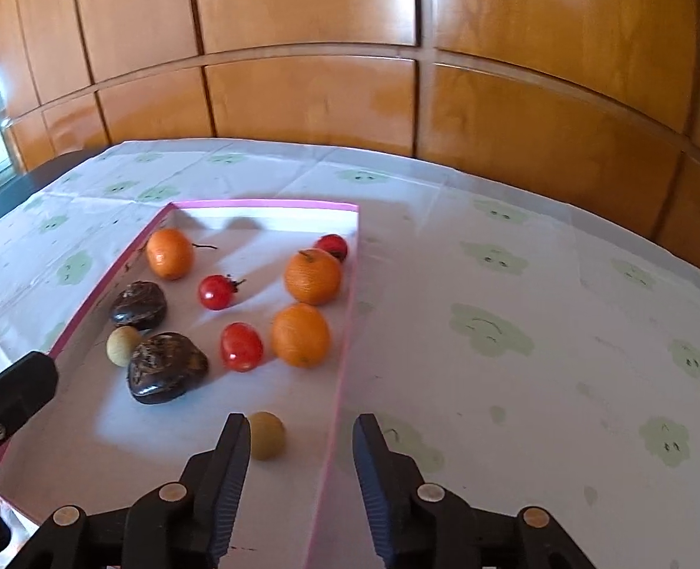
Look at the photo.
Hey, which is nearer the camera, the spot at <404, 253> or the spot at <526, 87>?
Pretty sure it's the spot at <404, 253>.
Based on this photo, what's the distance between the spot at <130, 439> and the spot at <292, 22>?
That's roughly 0.554 metres.
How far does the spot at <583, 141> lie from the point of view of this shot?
The spot at <583, 141> sits about 0.384 metres away.
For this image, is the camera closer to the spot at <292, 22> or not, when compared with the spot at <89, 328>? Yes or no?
No.
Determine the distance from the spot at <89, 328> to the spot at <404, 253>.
Roughly 0.263 metres.
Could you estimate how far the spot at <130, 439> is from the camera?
0.165 metres.
